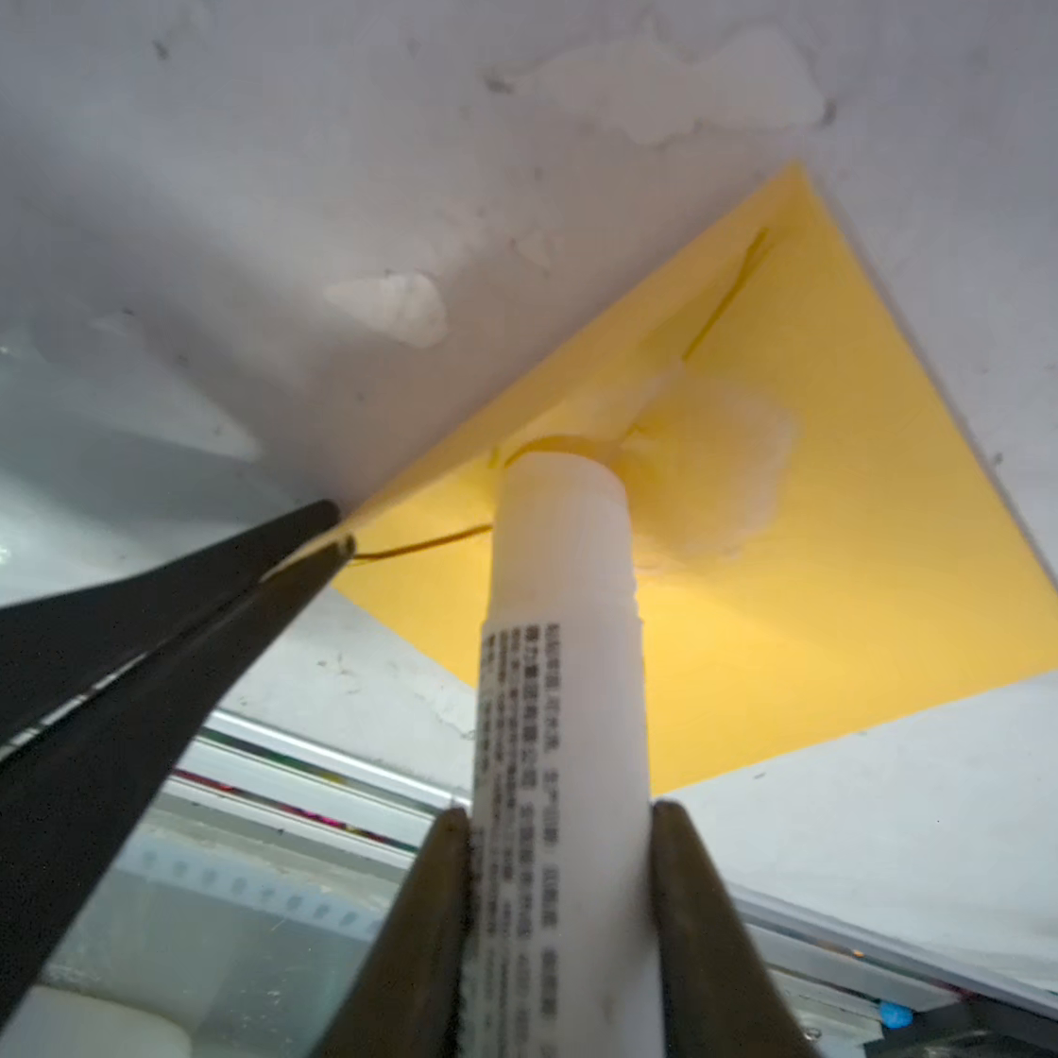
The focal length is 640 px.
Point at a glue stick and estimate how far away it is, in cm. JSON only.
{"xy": [561, 949], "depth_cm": 7.1}
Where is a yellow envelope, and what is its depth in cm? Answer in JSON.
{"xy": [882, 606], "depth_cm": 12.1}
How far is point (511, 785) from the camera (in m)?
0.081
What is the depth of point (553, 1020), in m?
0.066
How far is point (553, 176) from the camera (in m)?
0.081
